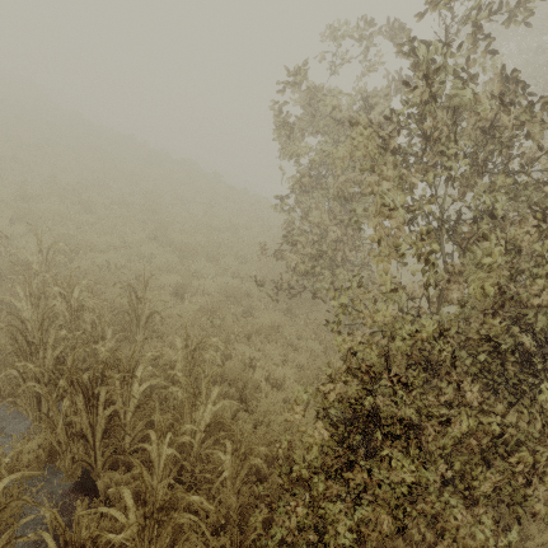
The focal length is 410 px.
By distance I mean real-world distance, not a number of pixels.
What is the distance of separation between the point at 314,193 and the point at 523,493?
603cm

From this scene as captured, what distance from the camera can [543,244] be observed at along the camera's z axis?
3.57 meters

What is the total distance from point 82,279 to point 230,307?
294 cm

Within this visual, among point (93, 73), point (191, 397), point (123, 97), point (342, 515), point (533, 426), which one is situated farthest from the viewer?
point (93, 73)

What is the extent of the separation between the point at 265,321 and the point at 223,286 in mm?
1897

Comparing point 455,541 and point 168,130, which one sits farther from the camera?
point 168,130

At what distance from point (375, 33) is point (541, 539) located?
817 centimetres

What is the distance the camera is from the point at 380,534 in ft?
10.7

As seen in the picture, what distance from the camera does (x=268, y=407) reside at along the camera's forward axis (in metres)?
6.32

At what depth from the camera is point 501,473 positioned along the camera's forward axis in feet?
12.6

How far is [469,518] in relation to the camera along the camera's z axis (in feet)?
12.4

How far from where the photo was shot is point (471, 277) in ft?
11.9

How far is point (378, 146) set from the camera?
4.40 m

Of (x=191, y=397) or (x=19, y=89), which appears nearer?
(x=191, y=397)

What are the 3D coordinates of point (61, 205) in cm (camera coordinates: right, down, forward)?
(-576, -182, 1202)

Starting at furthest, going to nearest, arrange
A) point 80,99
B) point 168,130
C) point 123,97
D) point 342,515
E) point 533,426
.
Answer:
point 123,97 > point 80,99 > point 168,130 > point 533,426 > point 342,515

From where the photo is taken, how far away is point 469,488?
4006 mm

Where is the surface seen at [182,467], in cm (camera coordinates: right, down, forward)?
(-118, 254, 524)

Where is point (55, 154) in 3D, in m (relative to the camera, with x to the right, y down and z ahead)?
(-8.46, -4.58, 17.35)

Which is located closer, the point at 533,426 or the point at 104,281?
the point at 533,426

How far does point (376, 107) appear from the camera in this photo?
659 centimetres
